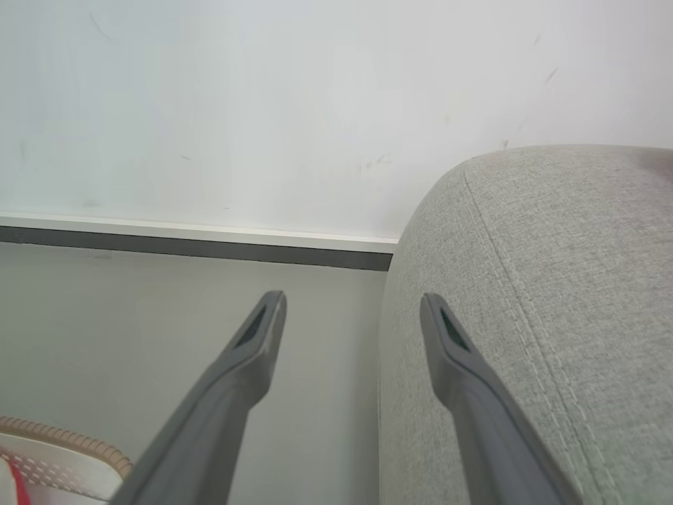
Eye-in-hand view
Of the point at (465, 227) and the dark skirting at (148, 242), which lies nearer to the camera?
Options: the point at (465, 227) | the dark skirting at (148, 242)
the point at (465, 227)

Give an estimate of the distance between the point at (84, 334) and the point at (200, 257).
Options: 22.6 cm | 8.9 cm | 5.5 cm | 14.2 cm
22.6 cm

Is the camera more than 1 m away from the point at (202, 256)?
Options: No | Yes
No

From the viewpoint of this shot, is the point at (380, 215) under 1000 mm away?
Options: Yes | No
Yes

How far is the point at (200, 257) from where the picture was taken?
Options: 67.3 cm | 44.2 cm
67.3 cm

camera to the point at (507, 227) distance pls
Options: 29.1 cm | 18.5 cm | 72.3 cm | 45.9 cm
18.5 cm

